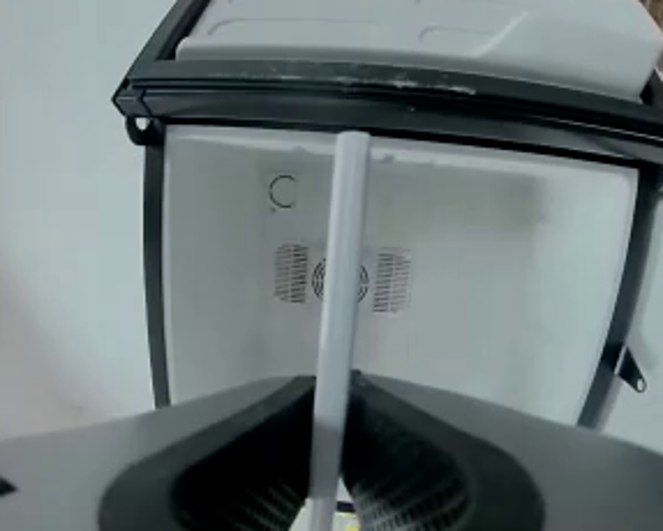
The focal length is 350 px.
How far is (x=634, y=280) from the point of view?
0.870 feet

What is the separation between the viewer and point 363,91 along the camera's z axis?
0.205 meters

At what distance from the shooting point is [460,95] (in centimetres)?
20.0

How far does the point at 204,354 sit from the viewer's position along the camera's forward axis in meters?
0.396

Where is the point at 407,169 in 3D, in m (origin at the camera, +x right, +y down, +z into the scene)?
(0.105, -0.129, 0.454)

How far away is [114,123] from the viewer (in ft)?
2.510

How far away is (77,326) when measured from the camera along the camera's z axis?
149.6 cm

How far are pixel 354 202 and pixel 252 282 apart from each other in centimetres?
45.8

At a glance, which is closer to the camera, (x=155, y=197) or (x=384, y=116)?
(x=384, y=116)

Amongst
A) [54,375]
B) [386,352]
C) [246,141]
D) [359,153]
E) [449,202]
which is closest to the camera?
[359,153]

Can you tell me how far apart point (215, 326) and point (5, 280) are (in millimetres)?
1810

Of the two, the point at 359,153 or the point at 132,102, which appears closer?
the point at 359,153

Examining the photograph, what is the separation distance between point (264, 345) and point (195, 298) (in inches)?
8.83

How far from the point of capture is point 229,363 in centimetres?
48.2

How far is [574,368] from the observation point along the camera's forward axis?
1.042 ft

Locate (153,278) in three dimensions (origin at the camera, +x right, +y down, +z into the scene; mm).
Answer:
(-165, 15, 306)

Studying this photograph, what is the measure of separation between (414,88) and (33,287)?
1894 mm

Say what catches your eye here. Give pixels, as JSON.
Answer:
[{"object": "shelf", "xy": [336, 315]}]
